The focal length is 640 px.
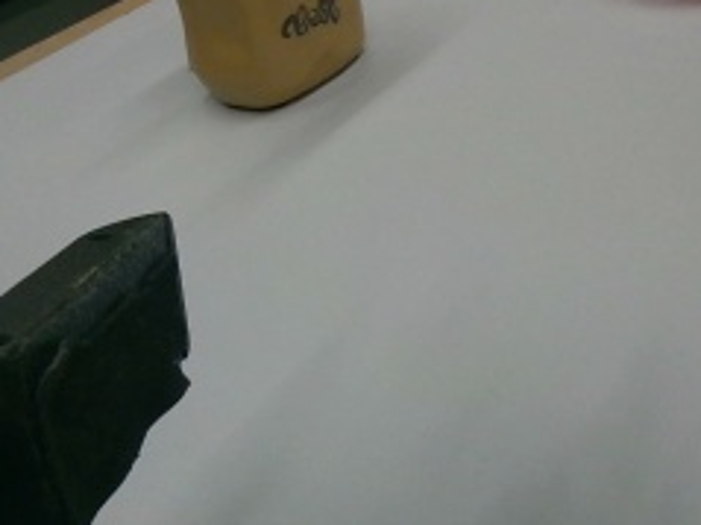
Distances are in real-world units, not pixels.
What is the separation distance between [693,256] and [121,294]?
0.157 meters

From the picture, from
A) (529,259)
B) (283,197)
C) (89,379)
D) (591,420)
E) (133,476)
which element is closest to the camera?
(89,379)

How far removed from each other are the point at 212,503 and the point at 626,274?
126 mm

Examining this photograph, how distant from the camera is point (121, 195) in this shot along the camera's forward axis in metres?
0.272

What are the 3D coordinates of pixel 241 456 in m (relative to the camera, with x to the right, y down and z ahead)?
(-0.027, 0.049, 0.163)

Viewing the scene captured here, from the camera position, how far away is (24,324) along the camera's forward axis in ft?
0.237

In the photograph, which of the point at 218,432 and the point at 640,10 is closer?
the point at 218,432

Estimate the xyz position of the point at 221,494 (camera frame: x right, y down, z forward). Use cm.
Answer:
(-3.1, 5.6, 15.6)

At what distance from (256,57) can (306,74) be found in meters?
0.024

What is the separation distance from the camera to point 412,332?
180mm

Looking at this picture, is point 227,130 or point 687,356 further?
point 227,130

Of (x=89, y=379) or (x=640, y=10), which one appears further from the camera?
(x=640, y=10)

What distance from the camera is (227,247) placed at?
22.9 centimetres

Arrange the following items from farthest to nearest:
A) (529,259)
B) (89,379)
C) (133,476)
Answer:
(529,259) → (133,476) → (89,379)

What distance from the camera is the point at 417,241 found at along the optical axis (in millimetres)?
207

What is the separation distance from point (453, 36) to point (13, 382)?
289mm

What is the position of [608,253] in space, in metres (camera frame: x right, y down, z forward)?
(0.077, -0.003, 0.184)

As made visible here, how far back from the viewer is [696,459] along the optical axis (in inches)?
5.23

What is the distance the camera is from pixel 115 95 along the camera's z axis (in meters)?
0.352

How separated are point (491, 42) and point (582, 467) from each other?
222 mm

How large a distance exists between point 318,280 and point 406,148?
7.5cm

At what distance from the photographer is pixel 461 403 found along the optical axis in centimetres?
15.8

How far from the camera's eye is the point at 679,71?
0.247m
